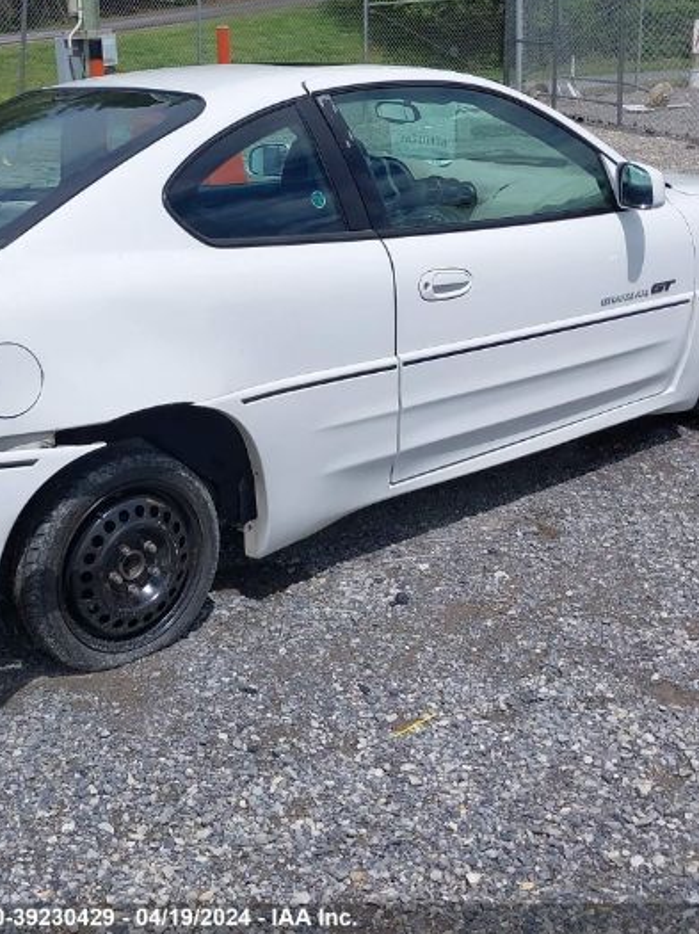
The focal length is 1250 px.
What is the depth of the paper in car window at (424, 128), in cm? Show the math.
Edges: (381, 115), (457, 115)
True size: about 25.8 cm
Size in the image = 457 - 381 = 76 px
Distance from the camera = focal length * true size / size in the image = 1250 * 25.8 / 76 = 424.3 cm
